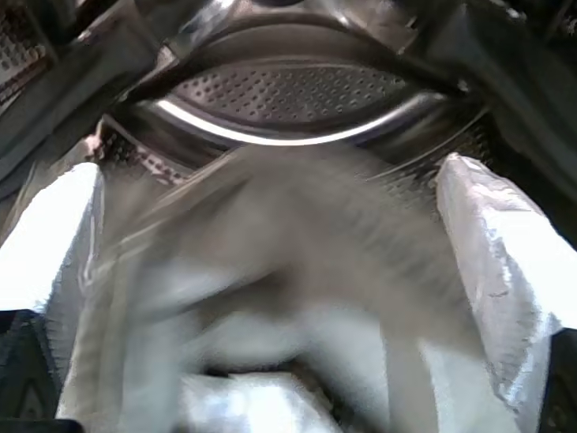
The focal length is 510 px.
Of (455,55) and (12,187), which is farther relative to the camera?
(455,55)

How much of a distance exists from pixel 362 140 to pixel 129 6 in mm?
313

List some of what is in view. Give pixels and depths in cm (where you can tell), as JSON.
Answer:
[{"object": "drum", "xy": [292, 93], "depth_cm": 59.6}, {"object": "grey cloth", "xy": [276, 263]}]

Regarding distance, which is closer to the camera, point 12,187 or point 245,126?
point 12,187

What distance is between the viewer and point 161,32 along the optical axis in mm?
571

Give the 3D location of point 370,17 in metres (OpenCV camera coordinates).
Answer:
(0.088, -0.219, 0.562)

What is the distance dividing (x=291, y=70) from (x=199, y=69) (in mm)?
109

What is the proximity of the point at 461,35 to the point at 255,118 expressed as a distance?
0.785 feet

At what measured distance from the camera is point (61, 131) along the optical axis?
1.537 ft

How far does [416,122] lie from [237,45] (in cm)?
22.0

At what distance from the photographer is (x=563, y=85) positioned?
1.473 ft

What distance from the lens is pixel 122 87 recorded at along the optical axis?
0.572 metres

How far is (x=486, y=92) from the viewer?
53.7 centimetres

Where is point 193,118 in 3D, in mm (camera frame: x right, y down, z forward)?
(-117, -120, 606)

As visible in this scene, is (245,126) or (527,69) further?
(245,126)

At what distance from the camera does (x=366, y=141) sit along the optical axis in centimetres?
60.6

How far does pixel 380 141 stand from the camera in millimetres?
599

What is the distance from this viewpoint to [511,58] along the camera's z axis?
0.512 m
